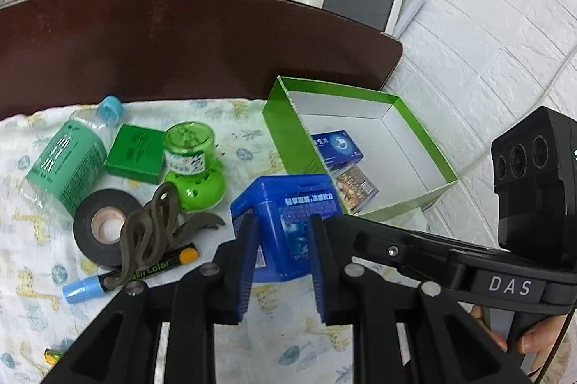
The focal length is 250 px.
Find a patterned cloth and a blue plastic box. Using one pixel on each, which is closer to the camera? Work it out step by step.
Patterned cloth: at (286, 367), depth ≈ 16.7 cm
Blue plastic box: at (283, 202), depth ≈ 12.8 cm
Compare the depths: 12.8 < 16.7
Closer: blue plastic box
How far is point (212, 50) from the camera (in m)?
0.259
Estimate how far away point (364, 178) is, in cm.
33.7
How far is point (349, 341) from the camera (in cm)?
20.1
